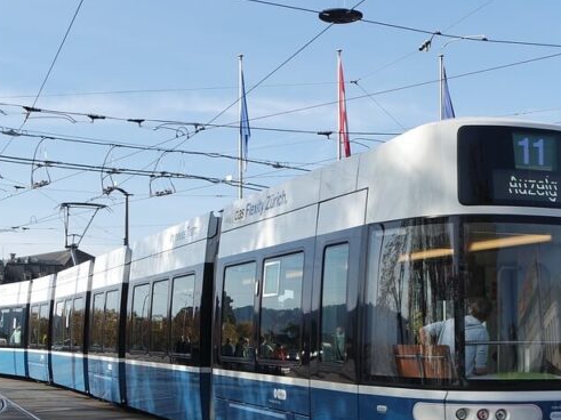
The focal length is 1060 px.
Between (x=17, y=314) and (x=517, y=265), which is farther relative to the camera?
(x=17, y=314)

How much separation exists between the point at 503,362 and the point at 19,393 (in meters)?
23.0

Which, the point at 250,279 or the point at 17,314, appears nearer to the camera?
the point at 250,279

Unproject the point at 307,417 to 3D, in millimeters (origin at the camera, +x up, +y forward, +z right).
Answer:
(-2162, 10930, 284)

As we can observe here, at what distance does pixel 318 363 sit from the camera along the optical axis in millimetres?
10786

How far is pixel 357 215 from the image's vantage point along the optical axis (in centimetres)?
1047

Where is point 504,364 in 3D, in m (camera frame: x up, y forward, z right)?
(-1.32, 8.84, 1.91)

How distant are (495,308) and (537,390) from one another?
2.58ft

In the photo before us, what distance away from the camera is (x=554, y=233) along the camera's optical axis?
9304mm

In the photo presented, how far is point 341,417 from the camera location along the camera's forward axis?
33.3ft

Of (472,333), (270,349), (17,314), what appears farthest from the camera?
(17,314)

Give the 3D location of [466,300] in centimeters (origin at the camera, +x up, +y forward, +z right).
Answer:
(-77, 890, 159)

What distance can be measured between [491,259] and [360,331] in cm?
152

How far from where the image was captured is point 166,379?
17.3 m

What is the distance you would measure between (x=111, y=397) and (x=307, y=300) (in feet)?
38.0

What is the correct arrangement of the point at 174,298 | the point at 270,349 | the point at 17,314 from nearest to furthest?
1. the point at 270,349
2. the point at 174,298
3. the point at 17,314

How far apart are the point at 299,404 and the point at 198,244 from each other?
18.6ft

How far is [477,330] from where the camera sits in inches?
350

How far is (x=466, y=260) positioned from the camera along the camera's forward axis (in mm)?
9037

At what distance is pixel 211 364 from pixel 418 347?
5981 millimetres

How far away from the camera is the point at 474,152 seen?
30.9 ft

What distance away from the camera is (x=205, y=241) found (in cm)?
1610

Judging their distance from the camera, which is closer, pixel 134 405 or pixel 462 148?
pixel 462 148
